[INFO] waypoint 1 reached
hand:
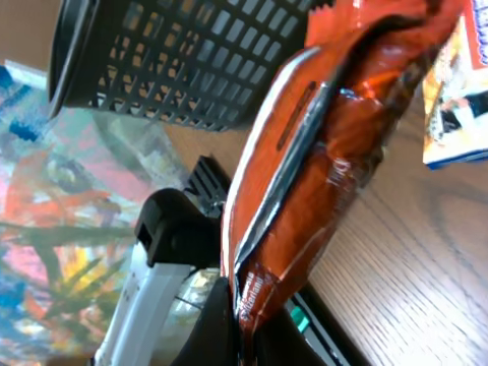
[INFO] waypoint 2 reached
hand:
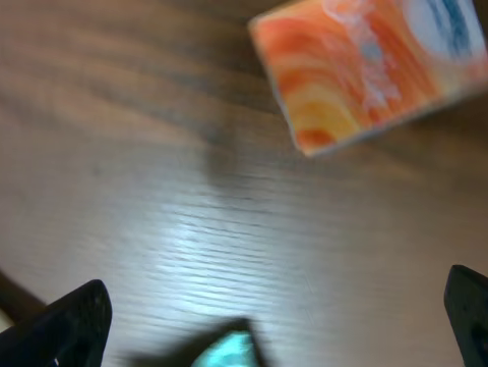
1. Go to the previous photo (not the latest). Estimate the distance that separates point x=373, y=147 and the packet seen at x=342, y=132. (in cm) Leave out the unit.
0.7
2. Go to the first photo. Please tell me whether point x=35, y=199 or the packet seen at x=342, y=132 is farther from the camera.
point x=35, y=199
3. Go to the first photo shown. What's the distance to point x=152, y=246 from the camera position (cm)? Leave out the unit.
34.8
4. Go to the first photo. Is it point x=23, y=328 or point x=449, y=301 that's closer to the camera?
point x=449, y=301
